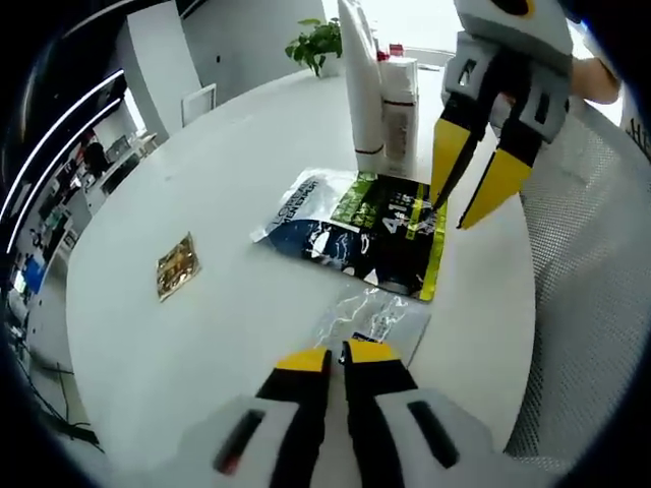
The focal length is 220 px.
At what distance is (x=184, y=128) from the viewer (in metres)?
0.72

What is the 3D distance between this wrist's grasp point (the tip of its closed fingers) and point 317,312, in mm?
16

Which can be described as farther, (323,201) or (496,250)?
(323,201)

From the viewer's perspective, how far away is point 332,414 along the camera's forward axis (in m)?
0.10

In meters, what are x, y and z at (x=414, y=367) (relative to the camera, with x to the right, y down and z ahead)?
(0.051, 0.074, 0.106)

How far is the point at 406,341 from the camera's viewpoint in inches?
4.60

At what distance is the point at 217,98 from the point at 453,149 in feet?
12.19

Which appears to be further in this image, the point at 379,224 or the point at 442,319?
the point at 379,224

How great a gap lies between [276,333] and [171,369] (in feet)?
0.35

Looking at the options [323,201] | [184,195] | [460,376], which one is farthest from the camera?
[184,195]

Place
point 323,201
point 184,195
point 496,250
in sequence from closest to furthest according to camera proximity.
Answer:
point 496,250
point 323,201
point 184,195

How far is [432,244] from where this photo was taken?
154mm

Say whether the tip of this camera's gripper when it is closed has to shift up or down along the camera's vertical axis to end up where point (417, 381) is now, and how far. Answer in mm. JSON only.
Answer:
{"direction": "down", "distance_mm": 31}

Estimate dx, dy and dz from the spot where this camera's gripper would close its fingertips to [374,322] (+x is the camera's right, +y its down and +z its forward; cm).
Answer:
(3.1, 0.0, 0.4)

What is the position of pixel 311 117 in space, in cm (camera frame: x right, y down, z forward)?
(-3.6, -25.2, 37.5)

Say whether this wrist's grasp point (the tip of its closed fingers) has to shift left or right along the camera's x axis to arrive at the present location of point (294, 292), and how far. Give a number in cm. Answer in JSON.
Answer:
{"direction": "left", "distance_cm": 2.3}

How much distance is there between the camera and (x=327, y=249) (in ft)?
0.55

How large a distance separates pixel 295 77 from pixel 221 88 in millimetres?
2430

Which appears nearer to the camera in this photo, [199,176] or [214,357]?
[214,357]

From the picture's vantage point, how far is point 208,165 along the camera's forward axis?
1.081 feet

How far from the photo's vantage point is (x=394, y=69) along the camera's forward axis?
13.0cm

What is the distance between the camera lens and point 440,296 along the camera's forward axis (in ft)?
0.43

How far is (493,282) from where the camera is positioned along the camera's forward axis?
12.6 cm

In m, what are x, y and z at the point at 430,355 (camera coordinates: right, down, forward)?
(0.062, 0.069, 0.108)

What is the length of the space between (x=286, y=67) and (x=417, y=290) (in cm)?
288.7

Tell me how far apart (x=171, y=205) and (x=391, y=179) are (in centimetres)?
32.0

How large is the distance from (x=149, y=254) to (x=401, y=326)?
0.30m
